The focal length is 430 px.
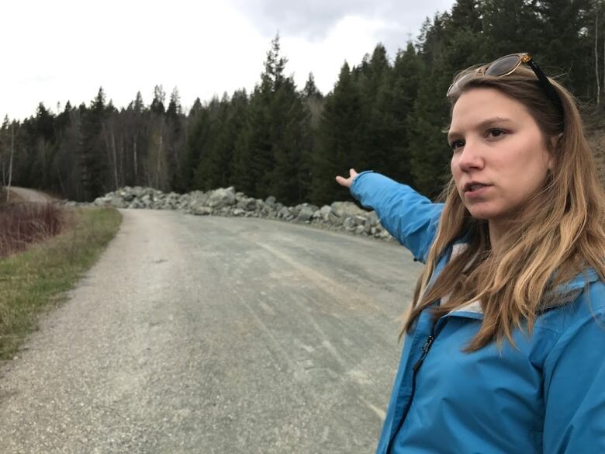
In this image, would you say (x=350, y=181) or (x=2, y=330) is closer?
(x=350, y=181)

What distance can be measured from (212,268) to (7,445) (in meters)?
5.52

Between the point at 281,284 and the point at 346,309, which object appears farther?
the point at 281,284

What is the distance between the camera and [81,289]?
22.4 feet

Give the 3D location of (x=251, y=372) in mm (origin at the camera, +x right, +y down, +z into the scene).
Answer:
(-469, 1338, 3963)

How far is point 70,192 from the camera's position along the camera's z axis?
224ft

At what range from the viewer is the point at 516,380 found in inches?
39.4

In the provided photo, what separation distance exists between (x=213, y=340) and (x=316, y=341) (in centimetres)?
113

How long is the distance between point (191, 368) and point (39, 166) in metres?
84.5

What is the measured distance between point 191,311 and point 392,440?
15.5 feet

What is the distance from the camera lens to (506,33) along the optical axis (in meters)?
16.4

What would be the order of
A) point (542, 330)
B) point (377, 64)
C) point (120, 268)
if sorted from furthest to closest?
1. point (377, 64)
2. point (120, 268)
3. point (542, 330)

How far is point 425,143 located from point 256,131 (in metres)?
16.1

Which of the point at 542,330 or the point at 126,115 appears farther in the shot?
the point at 126,115

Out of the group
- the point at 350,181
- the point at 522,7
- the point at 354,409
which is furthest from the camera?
the point at 522,7

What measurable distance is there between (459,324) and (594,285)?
357 millimetres

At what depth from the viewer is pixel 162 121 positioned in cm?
6650

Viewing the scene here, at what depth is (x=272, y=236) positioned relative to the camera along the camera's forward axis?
42.2ft

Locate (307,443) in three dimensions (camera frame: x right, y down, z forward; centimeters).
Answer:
(3, 149, 296)

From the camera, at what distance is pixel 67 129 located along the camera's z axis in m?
73.3

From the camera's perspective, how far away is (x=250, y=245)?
11.0 m

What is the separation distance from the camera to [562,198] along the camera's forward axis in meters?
1.16

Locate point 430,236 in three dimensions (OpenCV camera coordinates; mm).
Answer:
(596, 43, 1993)
